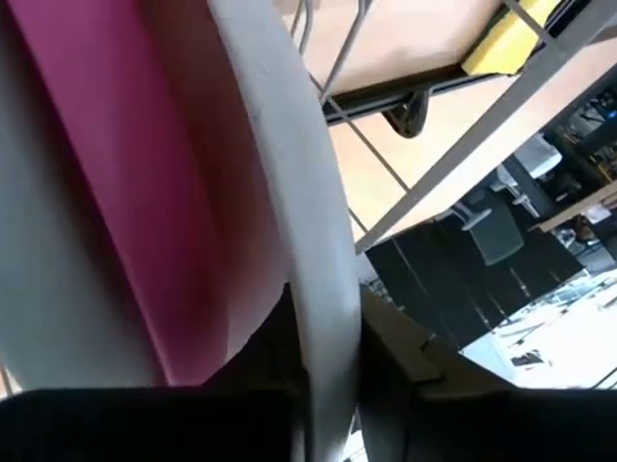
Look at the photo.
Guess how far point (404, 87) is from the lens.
0.415 m
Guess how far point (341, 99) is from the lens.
0.391 m
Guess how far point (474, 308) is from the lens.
4.627 m
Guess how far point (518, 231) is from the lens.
3.263 m
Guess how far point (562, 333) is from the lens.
4.433 m
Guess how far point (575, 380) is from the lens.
4.287 m
